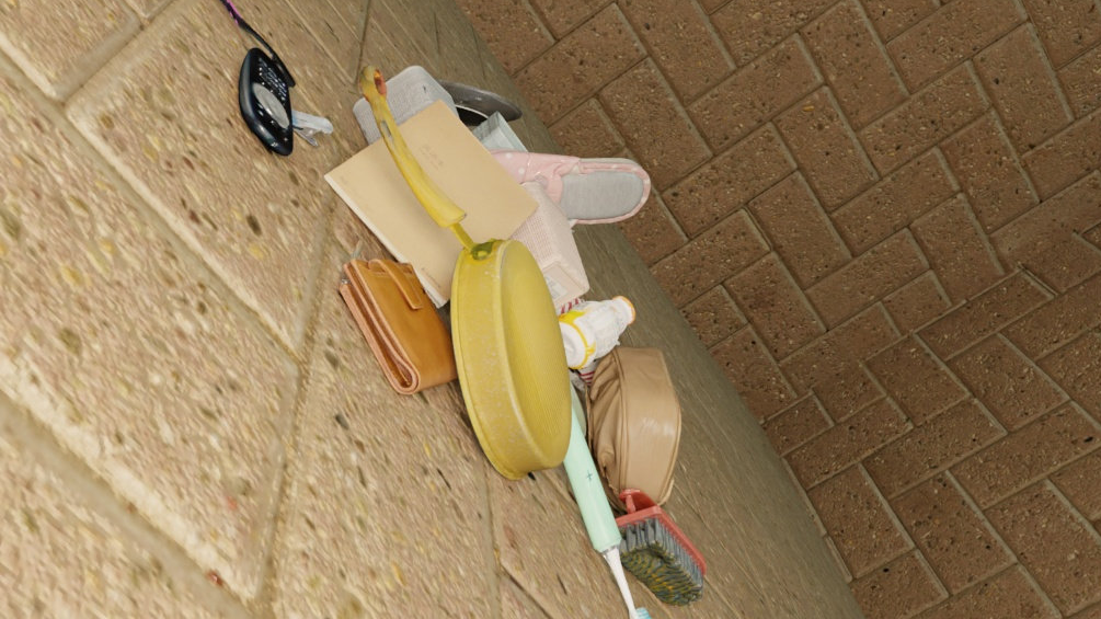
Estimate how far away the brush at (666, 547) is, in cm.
98.4
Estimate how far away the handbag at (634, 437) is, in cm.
108.1
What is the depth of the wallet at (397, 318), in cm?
76.6
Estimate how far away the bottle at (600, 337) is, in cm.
110.2
